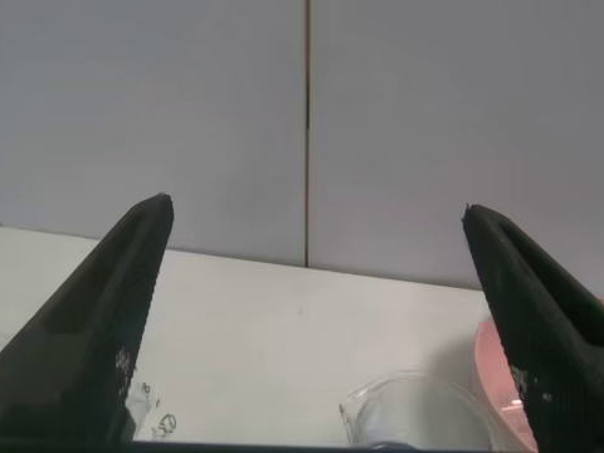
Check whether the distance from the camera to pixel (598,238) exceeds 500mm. No.
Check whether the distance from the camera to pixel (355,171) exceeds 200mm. Yes.
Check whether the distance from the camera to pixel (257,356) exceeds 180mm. Yes.
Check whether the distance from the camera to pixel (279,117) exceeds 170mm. Yes.
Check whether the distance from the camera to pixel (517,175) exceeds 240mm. Yes.
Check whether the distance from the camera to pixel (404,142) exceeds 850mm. No.
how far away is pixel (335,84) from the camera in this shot 320mm.
